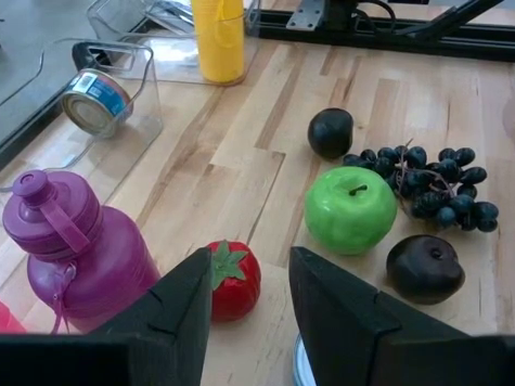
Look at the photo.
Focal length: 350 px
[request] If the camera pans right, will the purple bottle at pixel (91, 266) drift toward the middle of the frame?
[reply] no
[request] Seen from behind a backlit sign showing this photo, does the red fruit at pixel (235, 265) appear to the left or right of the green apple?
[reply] right
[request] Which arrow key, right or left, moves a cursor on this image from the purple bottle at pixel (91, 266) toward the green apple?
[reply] right
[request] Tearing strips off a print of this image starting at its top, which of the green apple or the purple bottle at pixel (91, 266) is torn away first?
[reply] the green apple
